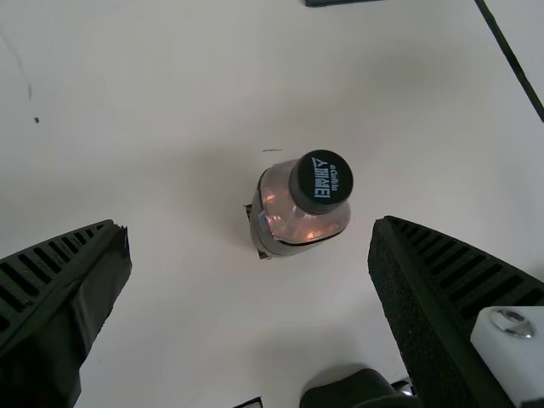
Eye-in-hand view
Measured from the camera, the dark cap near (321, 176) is 206 mm away.
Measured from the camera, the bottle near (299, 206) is 217 mm away.
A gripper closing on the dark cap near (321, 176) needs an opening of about 41 mm.
